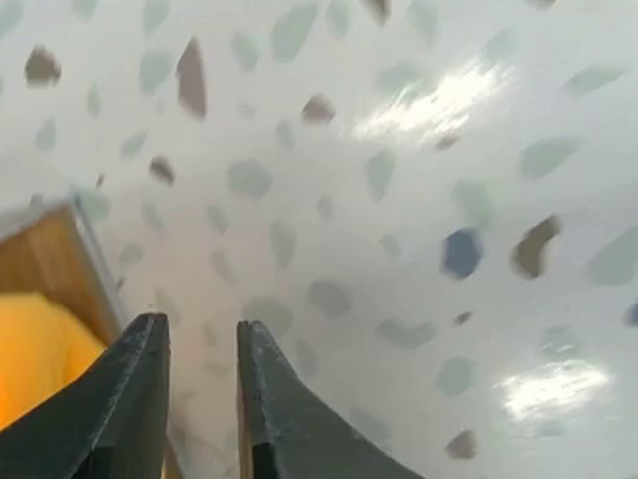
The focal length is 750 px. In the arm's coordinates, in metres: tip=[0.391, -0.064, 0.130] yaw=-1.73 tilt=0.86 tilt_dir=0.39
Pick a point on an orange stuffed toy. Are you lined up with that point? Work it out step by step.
Orange stuffed toy: at (10, 362)
Spot straight below the gripper: (391, 246)
Offset right in the picture ≈ -0.098 m
Offset up in the picture ≈ -0.036 m
Picture right, in the arm's axes = (cos(yaw), sin(yaw)) = (cos(-1.73), sin(-1.73)) = (-0.159, -0.987)
Picture up, in the arm's axes = (-sin(yaw), cos(yaw)) = (0.987, -0.159)
Move = offset right × picture right + offset up × picture up = -0.098 × (-0.159, -0.987) + (-0.036) × (0.987, -0.159) = (-0.020, 0.102) m
Goal = tip + move = (0.391, -0.064) + (-0.020, 0.102) = (0.371, 0.038) m
Length of the move = √((-0.020)² + 0.102²) = 0.104 m
Lined up (within 0.02 m)? 0.104 ≥ 0.02, so no
